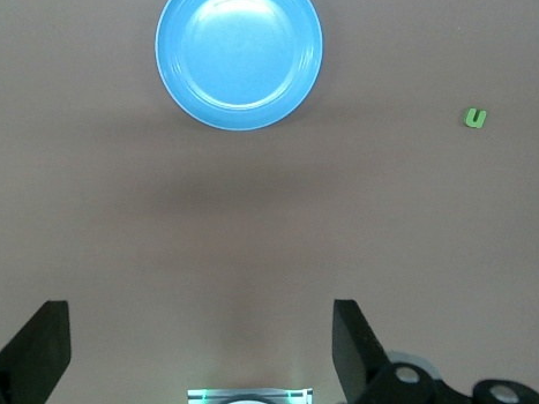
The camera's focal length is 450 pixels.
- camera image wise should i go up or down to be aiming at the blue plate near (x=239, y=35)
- up
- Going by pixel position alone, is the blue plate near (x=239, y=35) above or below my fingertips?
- above
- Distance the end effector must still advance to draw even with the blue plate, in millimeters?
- 390 millimetres
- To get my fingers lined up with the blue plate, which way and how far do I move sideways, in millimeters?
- right 20 millimetres
